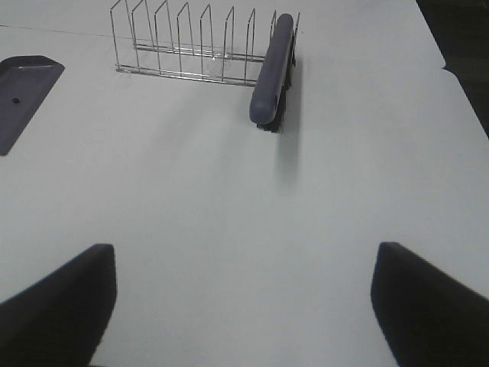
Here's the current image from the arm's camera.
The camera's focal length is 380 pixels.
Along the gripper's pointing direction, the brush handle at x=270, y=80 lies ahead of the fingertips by 332 millimeters.
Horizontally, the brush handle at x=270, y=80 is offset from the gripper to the right.
